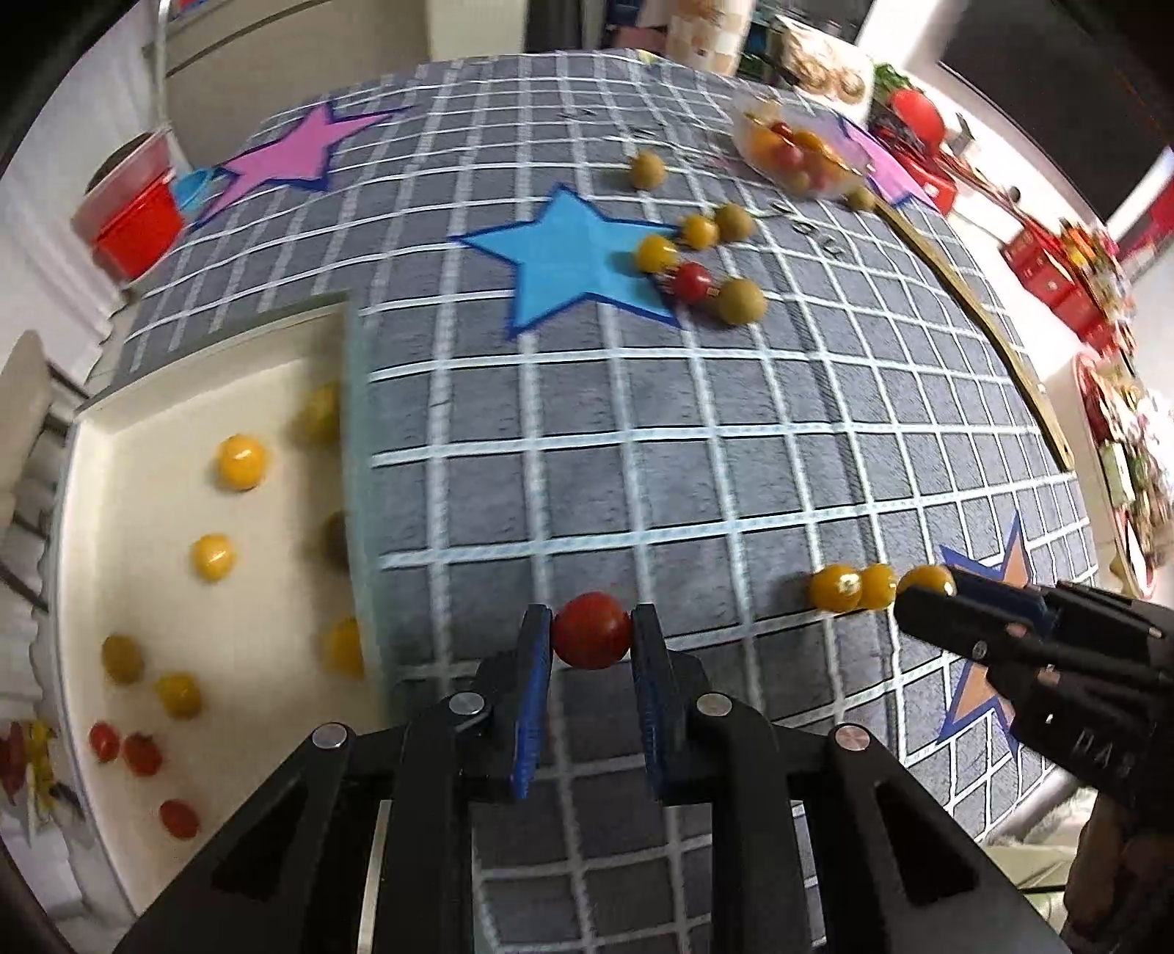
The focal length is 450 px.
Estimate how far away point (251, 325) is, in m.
0.155
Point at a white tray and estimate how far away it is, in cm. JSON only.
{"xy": [287, 584], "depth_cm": 15.1}
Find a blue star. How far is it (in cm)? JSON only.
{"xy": [569, 256], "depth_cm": 22.0}
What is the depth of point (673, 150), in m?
0.270
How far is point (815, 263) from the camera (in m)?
0.244
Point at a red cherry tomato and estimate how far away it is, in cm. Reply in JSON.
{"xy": [593, 627], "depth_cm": 11.2}
